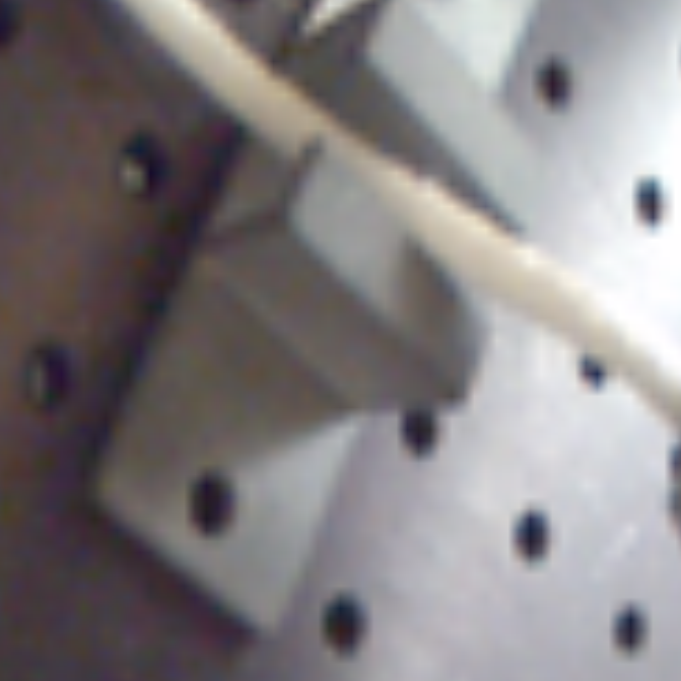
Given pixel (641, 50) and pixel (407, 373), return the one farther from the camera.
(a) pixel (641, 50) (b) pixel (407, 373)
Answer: (a)
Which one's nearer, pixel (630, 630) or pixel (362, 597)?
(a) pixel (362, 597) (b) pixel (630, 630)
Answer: (a)
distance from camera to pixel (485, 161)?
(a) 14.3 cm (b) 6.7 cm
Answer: (a)
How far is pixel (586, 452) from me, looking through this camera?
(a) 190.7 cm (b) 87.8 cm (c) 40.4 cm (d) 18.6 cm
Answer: (d)
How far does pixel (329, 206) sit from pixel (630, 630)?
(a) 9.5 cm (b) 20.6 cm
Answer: (a)
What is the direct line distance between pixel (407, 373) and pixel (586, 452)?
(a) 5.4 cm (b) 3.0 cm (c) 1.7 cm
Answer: (a)
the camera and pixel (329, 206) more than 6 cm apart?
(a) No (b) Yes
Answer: (b)
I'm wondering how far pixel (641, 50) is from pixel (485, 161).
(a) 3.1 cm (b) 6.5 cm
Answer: (b)
